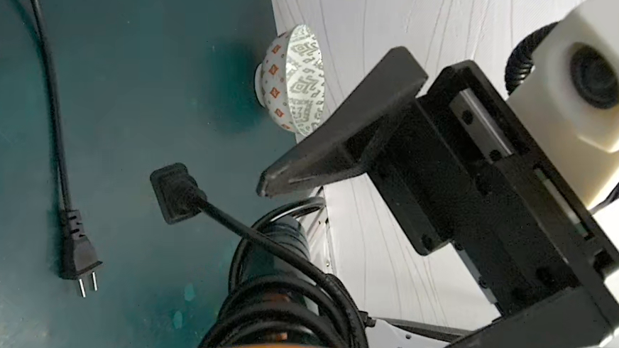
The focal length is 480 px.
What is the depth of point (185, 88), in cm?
44.5
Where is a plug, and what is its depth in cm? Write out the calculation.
Location: (79, 261)
Edge pixels: (80, 212), (80, 293)
Apparent size = 293 - 212 = 81 px
True size ~ 5.6 cm
Depth = focal length * true size / apparent size = 480 * 5.6 / 81 = 33.2 cm
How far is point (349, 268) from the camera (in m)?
0.85
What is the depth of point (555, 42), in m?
0.14
